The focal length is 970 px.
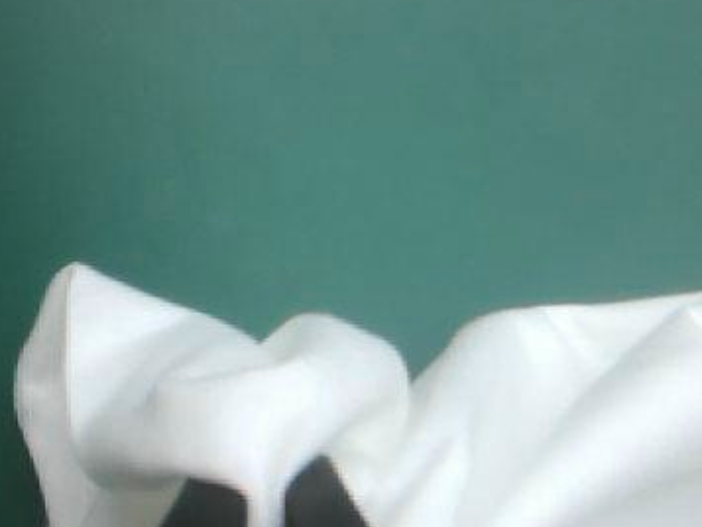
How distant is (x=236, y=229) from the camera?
0.27 meters

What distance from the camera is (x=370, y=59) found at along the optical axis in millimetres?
300

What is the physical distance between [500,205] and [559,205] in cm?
1.6

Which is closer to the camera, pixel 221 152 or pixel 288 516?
pixel 288 516

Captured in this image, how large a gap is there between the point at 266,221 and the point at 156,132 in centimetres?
4.4

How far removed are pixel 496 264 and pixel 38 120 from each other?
0.462ft

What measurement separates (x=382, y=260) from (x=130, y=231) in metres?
0.07

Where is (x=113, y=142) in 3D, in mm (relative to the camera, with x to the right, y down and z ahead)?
(-70, -36, 283)

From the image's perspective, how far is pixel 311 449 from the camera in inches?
4.66

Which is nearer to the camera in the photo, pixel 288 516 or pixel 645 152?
pixel 288 516

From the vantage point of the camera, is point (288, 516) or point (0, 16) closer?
point (288, 516)

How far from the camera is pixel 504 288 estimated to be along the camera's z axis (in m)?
0.27

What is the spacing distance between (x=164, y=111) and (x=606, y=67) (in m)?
0.13

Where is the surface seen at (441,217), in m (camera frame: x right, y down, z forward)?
(0.025, -0.013, 0.278)

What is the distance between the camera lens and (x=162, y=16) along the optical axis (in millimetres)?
304

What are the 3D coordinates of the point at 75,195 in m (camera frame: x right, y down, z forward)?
(-0.079, -0.020, 0.275)

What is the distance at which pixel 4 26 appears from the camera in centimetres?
29.9

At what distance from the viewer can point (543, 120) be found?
0.29 m

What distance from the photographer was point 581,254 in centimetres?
27.6

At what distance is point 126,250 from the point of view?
0.881 feet

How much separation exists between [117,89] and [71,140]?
2.2 cm
